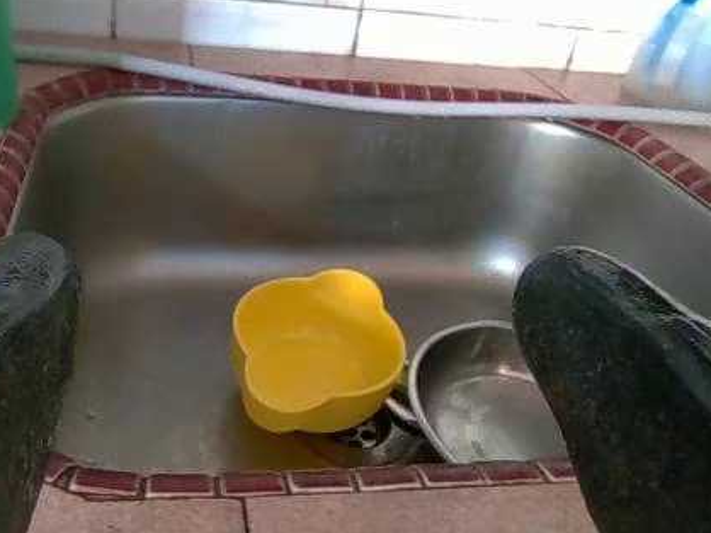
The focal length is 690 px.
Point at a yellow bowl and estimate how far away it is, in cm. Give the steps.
Pixel: (318, 346)
Endpoints: (235, 369), (402, 336)
Size in the image = √((402 - 235)² + (369 - 336)²) = 170 px
True size ≈ 10.5 cm
Distance = focal length × true size / size in the image = 690 × 10.5 / 170 = 42.6 cm
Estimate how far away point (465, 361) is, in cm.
44.4
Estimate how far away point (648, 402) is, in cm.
7.3
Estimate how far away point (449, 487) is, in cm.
19.3
